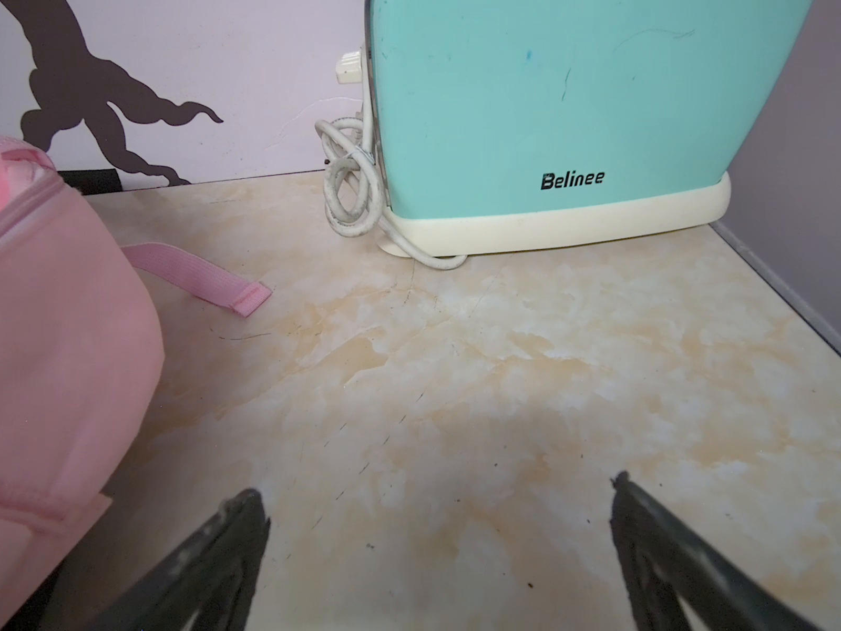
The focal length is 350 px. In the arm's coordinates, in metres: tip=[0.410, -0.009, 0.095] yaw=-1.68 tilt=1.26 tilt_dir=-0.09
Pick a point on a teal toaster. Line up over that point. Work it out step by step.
Teal toaster: pixel (549, 123)
Where the gripper would land: (450, 577)
Offset right in the image ≈ 0.068 m
Offset up in the image ≈ 0.199 m
Image right, in the arm's axes = (cos(yaw), sin(yaw)) = (cos(-1.68), sin(-1.68)) = (-0.109, -0.994)
Image up, in the arm's axes = (-sin(yaw), cos(yaw)) = (0.994, -0.109)
Move = offset right * image right + offset up * image up = 0.068 * (-0.109, -0.994) + 0.199 * (0.994, -0.109) = (0.190, -0.089) m
Target = tip + move = (0.410, -0.009) + (0.190, -0.089) = (0.600, -0.098) m
Length of the move = sqrt(0.190^2 + (-0.089)^2) = 0.210 m
Lined up before the move (within 0.02 m)? 0.210 >= 0.02, so no
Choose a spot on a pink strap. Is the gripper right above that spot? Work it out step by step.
Pink strap: pixel (177, 266)
Where the gripper would land: (450, 577)
Offset right in the image ≈ -0.214 m
Offset up in the image ≈ 0.189 m
Image right, in the arm's axes = (cos(yaw), sin(yaw)) = (cos(-1.68), sin(-1.68)) = (-0.109, -0.994)
Image up, in the arm's axes = (-sin(yaw), cos(yaw)) = (0.994, -0.109)
Move = offset right * image right + offset up * image up = -0.214 * (-0.109, -0.994) + 0.189 * (0.994, -0.109) = (0.211, 0.192) m
Target = tip + move = (0.410, -0.009) + (0.211, 0.192) = (0.621, 0.183) m
Length of the move = sqrt(0.211^2 + 0.192^2) = 0.285 m
Lined up (within 0.02 m)? 0.285 >= 0.02, so no
